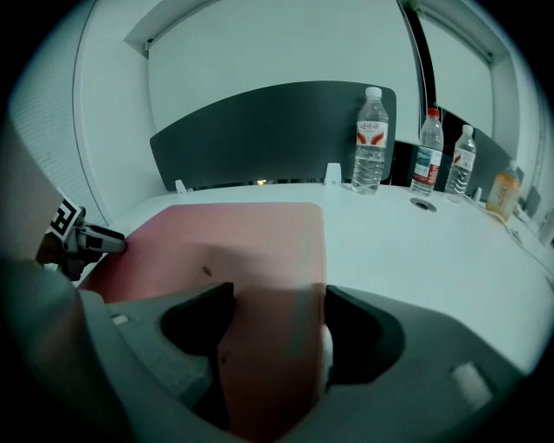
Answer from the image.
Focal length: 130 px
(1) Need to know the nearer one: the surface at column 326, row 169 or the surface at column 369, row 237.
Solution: the surface at column 369, row 237
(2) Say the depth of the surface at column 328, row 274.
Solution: approximately 116 millimeters
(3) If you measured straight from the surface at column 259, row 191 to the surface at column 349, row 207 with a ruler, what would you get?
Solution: approximately 221 millimeters
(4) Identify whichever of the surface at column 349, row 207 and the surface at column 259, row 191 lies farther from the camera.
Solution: the surface at column 259, row 191
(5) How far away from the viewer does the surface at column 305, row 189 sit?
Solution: approximately 313 millimeters
